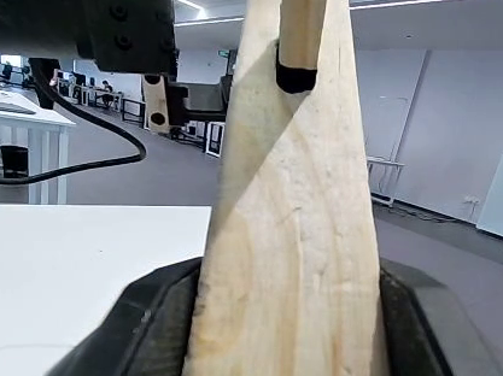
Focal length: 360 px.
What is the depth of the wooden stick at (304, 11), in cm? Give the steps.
Physical size ≈ 1.0 cm
Endpoints: (281, 8), (324, 14)
Size in the image = √((324 − 281)² + (14 − 8)²) = 43 px
Depth = focal length × physical size ÷ size in the image = 360 × 1.0 ÷ 43 = 8.4 cm
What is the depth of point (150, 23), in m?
0.152
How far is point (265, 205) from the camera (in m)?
0.085
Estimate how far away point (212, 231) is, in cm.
8.3
